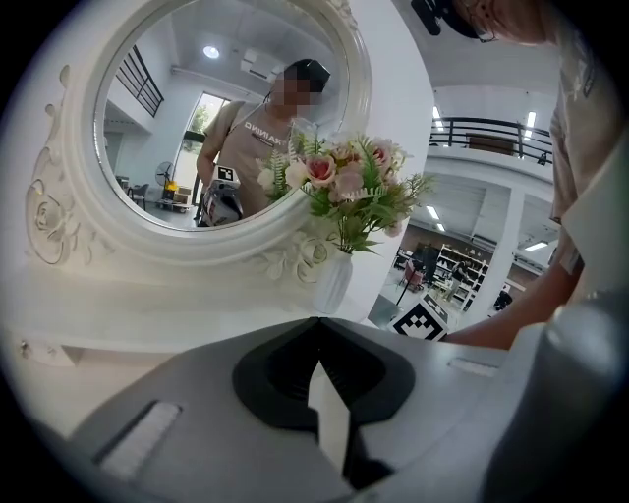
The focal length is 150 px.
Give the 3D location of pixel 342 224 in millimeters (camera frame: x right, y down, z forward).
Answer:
(39, -39, 234)

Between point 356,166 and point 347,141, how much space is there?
3.5 centimetres

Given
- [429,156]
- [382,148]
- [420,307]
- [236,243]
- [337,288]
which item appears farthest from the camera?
[429,156]

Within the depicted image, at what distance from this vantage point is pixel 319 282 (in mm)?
277

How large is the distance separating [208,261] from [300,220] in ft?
0.539

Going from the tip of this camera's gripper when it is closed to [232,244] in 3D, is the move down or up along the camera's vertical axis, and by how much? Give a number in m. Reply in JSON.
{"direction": "up", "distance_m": 0.061}

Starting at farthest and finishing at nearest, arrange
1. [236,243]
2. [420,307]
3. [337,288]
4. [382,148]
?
1. [337,288]
2. [236,243]
3. [420,307]
4. [382,148]

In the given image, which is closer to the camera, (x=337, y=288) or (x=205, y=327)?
(x=205, y=327)

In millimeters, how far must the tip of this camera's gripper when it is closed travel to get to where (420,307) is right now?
155

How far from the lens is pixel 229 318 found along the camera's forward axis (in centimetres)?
19.1

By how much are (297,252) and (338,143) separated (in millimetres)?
206

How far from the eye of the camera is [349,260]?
26.4 centimetres

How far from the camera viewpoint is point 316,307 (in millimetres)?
278

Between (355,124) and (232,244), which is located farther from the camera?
(355,124)

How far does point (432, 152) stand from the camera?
6.321 ft

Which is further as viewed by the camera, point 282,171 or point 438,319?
point 282,171

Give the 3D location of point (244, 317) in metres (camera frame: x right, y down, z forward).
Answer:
(-0.114, 0.107, 0.204)

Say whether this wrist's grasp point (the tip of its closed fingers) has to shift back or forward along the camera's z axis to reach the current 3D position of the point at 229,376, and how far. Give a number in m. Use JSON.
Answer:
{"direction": "back", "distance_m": 0.069}

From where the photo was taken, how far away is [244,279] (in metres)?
0.251

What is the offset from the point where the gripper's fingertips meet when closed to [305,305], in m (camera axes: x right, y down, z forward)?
(-0.034, 0.060, 0.176)

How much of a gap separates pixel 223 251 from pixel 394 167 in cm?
27.9

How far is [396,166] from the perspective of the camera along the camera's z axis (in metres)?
0.180

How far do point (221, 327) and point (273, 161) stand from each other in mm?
325

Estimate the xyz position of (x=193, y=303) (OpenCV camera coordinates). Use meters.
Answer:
(-0.195, 0.085, 0.184)

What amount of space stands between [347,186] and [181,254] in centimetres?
24.6

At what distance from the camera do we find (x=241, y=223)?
22.5cm

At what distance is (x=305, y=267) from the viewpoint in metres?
0.306
